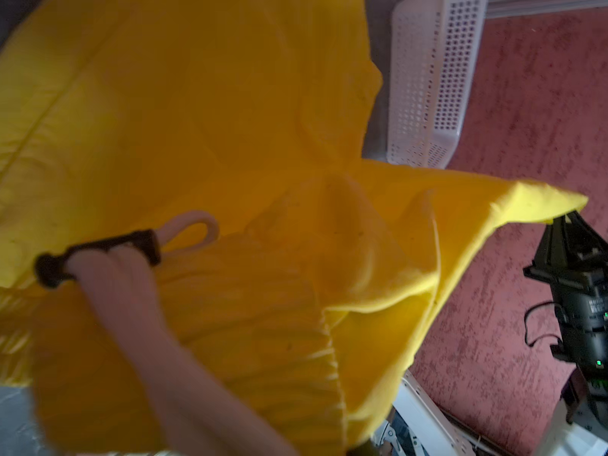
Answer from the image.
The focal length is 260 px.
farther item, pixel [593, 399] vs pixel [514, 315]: pixel [514, 315]
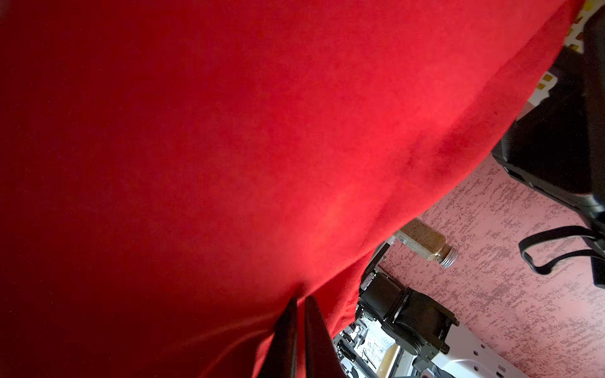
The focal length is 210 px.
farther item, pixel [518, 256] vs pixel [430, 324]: pixel [518, 256]
